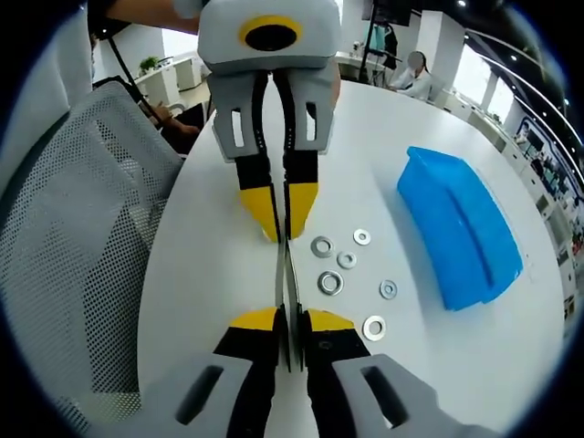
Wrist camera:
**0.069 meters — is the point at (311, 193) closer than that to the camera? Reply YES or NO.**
NO

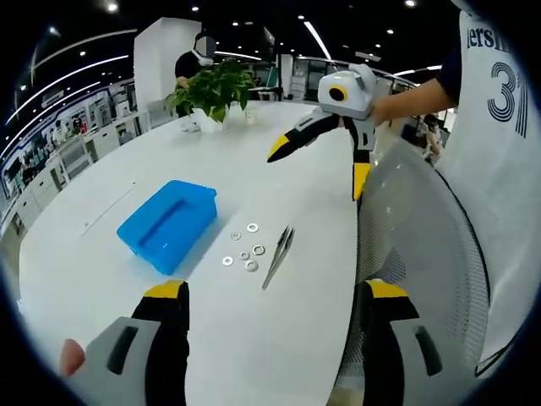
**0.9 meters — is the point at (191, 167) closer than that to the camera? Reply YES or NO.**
YES

